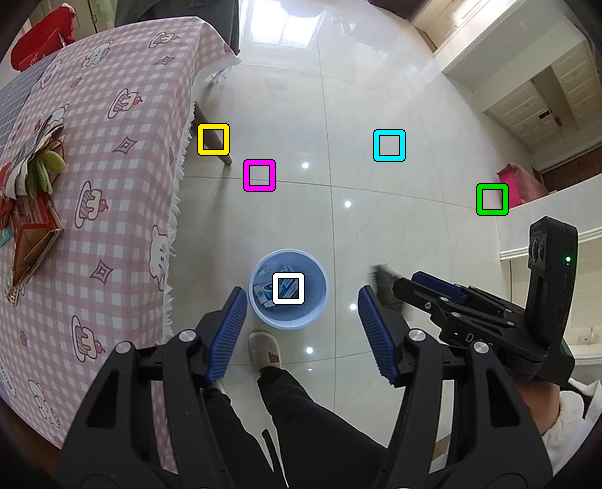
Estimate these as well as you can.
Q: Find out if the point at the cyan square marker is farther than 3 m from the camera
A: No
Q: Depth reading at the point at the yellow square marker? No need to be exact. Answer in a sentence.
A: That's 0.68 m.
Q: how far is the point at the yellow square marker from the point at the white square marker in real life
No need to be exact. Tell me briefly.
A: Close to 0.59 m.
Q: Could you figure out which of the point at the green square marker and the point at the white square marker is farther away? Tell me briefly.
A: Farther: the point at the green square marker
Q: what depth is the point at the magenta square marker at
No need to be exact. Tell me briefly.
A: Around 1.00 m.
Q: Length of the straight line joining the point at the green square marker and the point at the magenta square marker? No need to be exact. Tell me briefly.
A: approx 1.94 m
